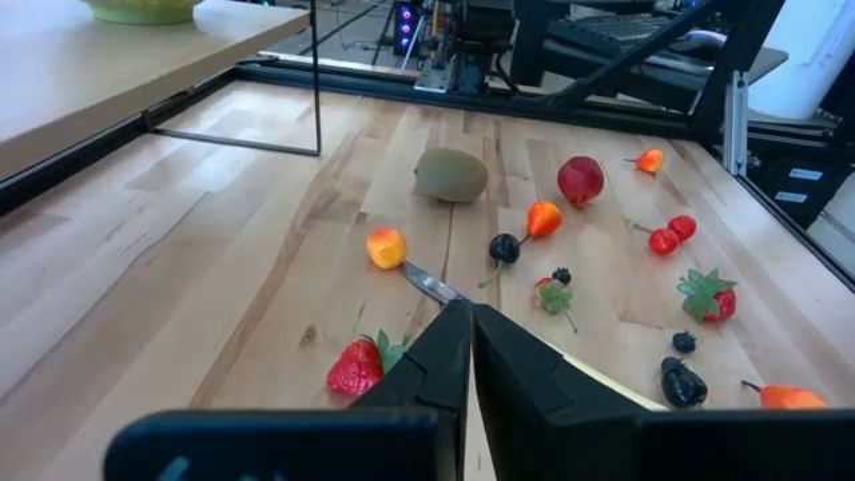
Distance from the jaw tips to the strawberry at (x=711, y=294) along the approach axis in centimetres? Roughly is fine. 19 cm along the approach axis.
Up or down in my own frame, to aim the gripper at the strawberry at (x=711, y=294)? In the end effector's frame, pointing straight at the strawberry at (x=711, y=294) requires the gripper to move down.
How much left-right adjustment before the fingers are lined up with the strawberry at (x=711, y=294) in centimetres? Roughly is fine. Roughly 20 cm to the right for the strawberry at (x=711, y=294).
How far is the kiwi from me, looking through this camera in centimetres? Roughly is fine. The depth is 41 cm.
